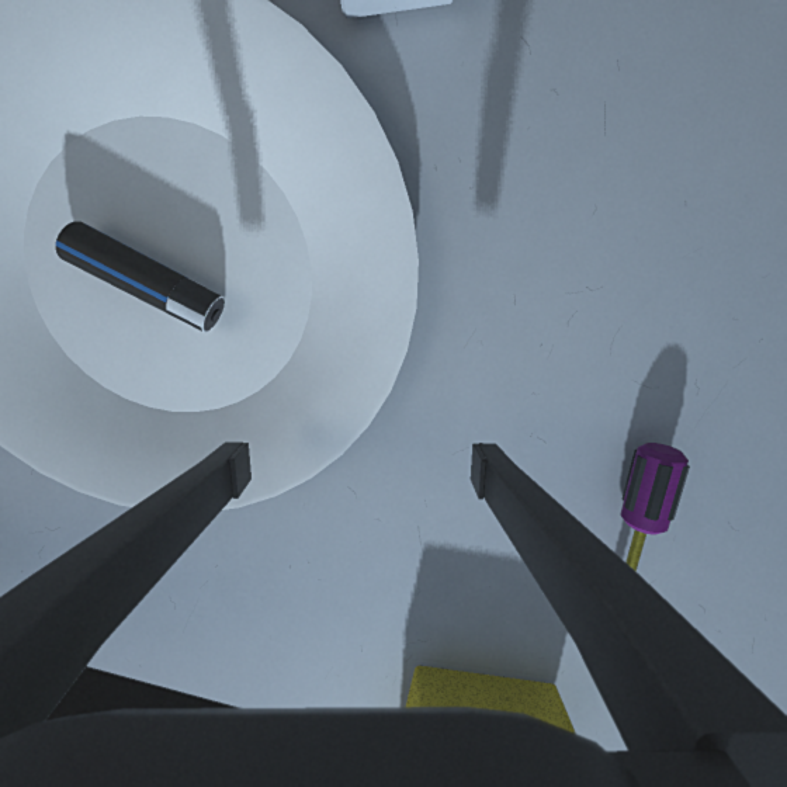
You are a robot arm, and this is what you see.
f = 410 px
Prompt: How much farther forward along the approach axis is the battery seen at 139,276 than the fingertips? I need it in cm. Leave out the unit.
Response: 2.5

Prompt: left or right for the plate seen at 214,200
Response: left

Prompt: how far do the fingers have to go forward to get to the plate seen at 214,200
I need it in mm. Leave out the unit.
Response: 44

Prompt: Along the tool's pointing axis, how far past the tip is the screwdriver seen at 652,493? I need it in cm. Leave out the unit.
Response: 2.4

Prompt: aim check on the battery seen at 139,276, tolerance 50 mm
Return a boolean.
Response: false

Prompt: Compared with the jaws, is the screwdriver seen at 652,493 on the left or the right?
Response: right

